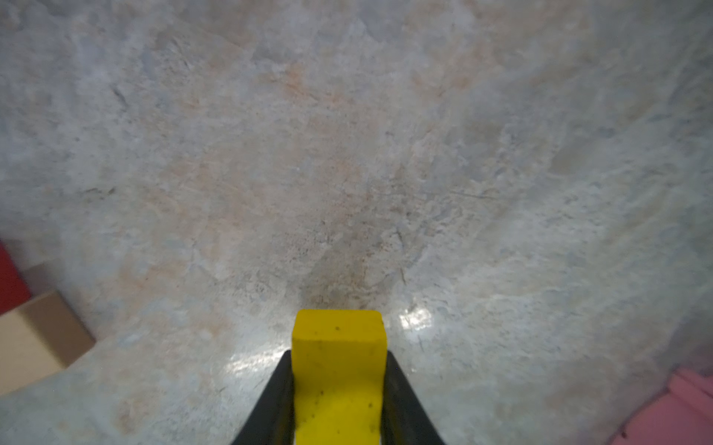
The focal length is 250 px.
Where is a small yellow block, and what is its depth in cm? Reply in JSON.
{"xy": [338, 339], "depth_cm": 7.6}
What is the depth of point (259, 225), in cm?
9.9
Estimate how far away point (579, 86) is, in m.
0.084
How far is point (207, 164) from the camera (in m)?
0.093
